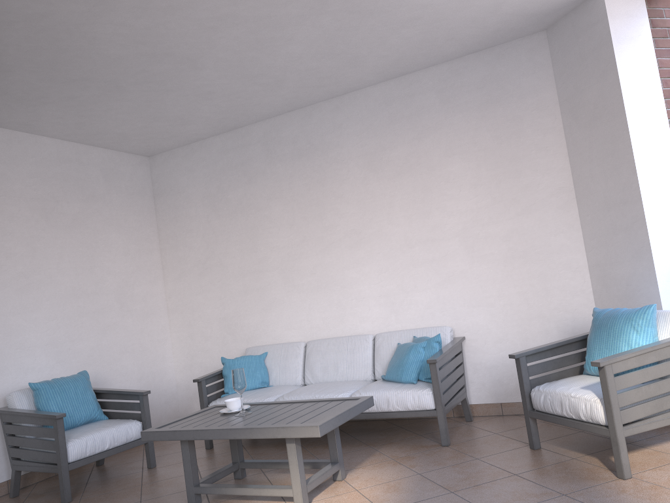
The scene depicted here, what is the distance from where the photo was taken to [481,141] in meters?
4.67

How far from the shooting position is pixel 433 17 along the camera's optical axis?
13.0 ft

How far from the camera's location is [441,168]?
4.82 metres

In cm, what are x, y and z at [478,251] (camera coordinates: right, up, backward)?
(116, 0, -467)

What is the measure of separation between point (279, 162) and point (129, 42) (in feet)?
6.74

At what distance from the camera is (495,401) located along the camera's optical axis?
4611mm

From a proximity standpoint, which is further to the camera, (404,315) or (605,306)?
(404,315)

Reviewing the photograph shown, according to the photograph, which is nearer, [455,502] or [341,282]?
[455,502]

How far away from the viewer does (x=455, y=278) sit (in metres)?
4.76

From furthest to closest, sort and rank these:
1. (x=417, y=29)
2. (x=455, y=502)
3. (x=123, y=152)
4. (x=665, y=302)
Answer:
(x=123, y=152) → (x=417, y=29) → (x=665, y=302) → (x=455, y=502)

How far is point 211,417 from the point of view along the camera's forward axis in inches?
146

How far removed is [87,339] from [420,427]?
3.04 metres

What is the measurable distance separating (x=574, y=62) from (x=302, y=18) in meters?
2.01

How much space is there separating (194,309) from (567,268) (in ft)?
11.9

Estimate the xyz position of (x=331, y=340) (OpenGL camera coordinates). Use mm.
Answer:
(-31, -778, -5053)

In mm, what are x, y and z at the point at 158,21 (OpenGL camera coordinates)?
(-1063, 1381, -3484)

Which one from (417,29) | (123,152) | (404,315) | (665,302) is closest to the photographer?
(665,302)

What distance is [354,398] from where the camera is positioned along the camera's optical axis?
11.9 ft

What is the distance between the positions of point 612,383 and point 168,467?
3265 mm

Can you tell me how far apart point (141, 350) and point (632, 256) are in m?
4.45

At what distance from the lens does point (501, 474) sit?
325 cm

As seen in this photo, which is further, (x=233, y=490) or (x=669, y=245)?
(x=669, y=245)

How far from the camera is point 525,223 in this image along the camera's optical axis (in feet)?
14.8
